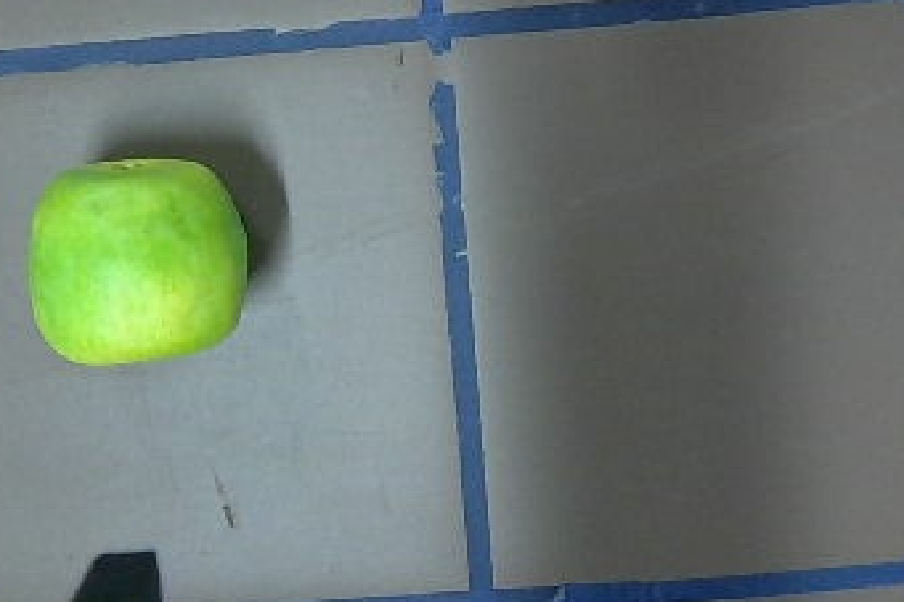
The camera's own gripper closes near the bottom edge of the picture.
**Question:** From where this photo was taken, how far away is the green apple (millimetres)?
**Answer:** 422

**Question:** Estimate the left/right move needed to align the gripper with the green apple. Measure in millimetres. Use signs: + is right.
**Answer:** -116

